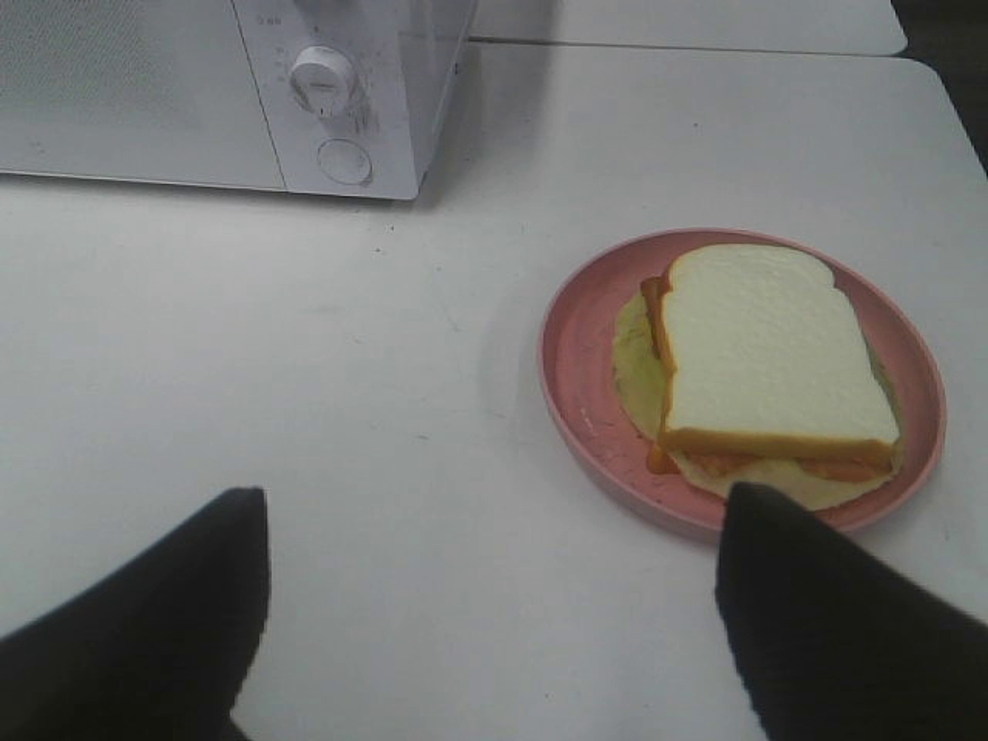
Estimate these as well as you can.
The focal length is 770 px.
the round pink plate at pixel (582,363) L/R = Right.
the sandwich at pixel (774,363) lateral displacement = 14.4 cm to the right.
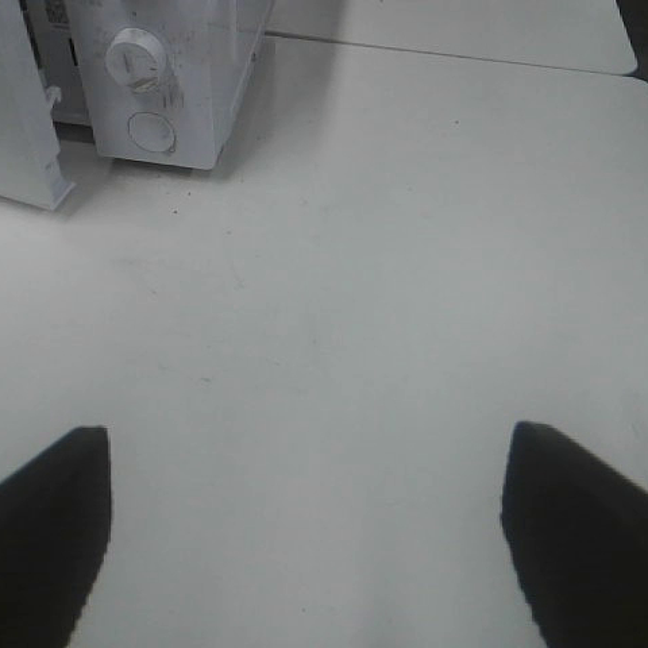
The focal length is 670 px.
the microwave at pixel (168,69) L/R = Left.
